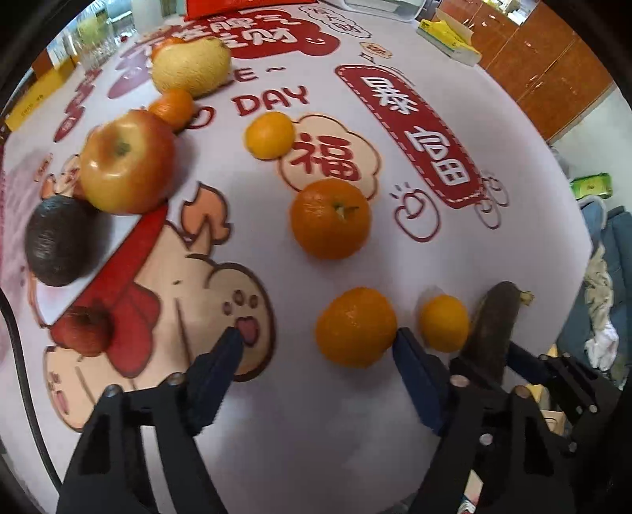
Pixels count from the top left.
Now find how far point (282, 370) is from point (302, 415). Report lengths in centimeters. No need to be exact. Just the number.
3
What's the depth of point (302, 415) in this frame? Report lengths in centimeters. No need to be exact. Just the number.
12
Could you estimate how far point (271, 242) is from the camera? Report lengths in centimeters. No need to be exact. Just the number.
14
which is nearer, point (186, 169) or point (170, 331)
point (170, 331)
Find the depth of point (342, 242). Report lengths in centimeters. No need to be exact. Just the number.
12
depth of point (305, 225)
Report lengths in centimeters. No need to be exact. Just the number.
12
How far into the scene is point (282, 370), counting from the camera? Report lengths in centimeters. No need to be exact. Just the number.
12
